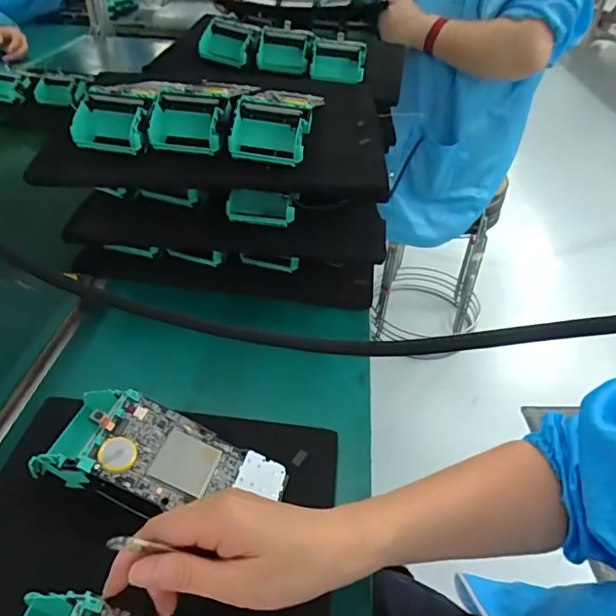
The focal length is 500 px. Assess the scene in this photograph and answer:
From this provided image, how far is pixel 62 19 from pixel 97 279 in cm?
158.1

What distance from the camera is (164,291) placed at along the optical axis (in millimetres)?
570

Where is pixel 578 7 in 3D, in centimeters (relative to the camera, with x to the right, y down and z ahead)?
(48.6, -53.9, 89.1)

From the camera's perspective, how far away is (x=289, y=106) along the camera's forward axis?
47.0 centimetres

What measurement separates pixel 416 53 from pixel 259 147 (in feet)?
2.023

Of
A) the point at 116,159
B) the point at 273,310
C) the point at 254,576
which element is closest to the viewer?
the point at 254,576

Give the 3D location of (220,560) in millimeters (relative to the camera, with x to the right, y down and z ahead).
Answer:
(-46, 133, 264)

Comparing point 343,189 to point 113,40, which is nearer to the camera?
point 343,189

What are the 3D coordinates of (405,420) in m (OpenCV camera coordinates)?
(0.294, 0.339, 1.507)

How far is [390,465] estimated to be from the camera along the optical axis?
4.949 feet

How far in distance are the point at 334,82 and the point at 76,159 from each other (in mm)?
357

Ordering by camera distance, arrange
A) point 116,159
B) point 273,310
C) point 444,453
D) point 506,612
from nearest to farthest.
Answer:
point 506,612 < point 116,159 < point 273,310 < point 444,453

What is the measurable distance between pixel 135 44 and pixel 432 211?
3.487ft

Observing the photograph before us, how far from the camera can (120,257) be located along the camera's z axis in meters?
0.575

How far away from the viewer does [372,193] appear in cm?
47.0

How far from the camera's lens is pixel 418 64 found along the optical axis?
953 mm

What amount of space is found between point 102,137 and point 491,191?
0.972 metres

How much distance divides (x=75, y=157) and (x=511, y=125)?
973mm

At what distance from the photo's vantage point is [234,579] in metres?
0.258

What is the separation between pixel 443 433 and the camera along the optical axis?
58.91 inches

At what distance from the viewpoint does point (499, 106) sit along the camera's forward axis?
107.9cm

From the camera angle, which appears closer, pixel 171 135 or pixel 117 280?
pixel 171 135

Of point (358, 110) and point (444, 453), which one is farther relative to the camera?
point (444, 453)
